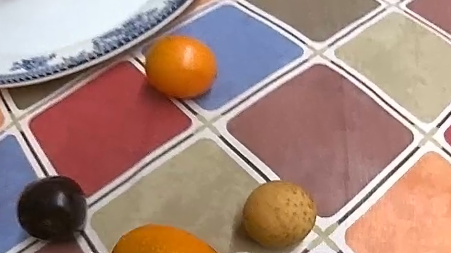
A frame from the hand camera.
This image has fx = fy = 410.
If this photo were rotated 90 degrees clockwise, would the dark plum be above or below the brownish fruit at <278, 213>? above
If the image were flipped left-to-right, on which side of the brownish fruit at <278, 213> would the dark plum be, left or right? right
